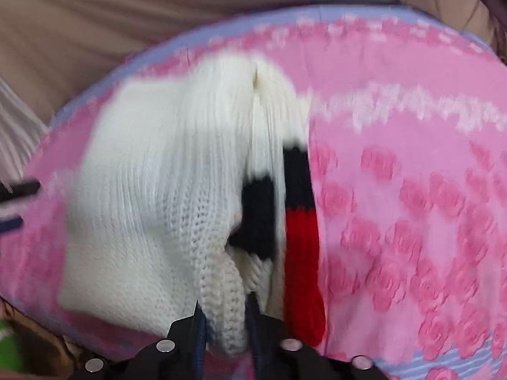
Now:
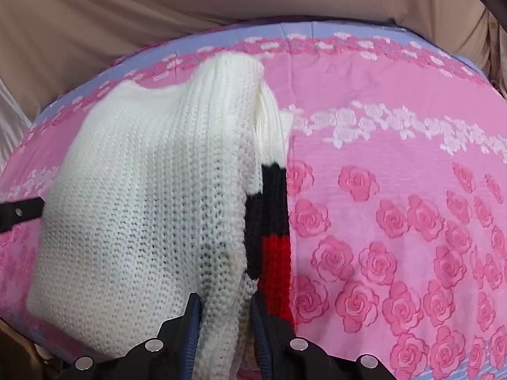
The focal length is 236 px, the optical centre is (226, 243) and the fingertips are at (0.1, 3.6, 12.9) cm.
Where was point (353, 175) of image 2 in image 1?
[375, 155]
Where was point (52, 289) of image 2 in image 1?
[81, 284]
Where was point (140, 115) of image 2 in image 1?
[149, 112]
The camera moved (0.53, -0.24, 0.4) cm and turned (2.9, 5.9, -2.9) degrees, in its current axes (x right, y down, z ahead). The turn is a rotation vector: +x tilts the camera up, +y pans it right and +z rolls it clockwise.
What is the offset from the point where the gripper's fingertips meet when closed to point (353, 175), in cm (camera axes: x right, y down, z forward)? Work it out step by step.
In image 1: (375, 155)
Lens distortion: too large to triangulate
Depth by eye ≈ 17.3 cm
Right of the camera ≈ 10.9 cm
Down from the camera ≈ -5.8 cm
From the fingertips = (right, down, depth) − fingertips = (10.9, -5.8, 17.3) − (0.1, 3.6, 12.9) = (10.8, -9.4, 4.4) cm
Would closing now pinch that exact spot? no
